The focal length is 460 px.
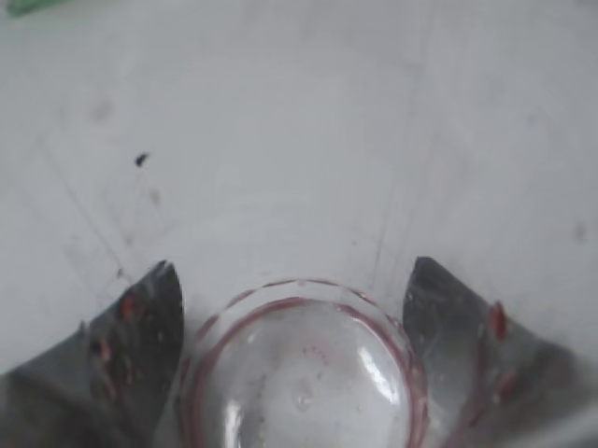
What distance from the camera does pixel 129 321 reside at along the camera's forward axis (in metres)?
0.089

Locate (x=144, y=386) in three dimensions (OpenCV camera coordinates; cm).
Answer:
(-3.2, 3.7, 9.5)

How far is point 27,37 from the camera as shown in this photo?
0.735 ft

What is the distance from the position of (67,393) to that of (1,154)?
14.7cm

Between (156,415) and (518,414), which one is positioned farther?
(156,415)

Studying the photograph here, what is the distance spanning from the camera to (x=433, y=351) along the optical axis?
0.350 feet

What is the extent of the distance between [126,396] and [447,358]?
0.065 meters

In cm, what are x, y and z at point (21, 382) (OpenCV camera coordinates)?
(-4.2, 2.6, 6.9)

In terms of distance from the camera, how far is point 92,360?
76 mm

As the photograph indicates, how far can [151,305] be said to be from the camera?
0.098 meters

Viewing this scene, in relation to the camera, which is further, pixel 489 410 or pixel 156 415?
pixel 156 415

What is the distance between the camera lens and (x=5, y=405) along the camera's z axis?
0.062 m

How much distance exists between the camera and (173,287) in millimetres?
112

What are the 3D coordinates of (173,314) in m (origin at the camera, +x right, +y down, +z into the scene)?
(-0.031, 0.026, 0.113)

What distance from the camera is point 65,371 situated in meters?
0.072

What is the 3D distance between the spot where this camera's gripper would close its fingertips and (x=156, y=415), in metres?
0.042

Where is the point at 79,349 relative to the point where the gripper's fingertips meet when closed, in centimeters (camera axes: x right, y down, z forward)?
(-3.7, -0.1, -4.2)

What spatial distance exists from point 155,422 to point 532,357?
3.10 inches

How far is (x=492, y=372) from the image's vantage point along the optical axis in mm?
80

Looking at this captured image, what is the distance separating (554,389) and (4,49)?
0.834 ft

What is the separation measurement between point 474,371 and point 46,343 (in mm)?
116

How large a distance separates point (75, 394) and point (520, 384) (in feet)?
0.217

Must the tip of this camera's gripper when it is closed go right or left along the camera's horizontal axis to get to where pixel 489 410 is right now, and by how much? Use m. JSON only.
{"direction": "right", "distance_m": 0.034}
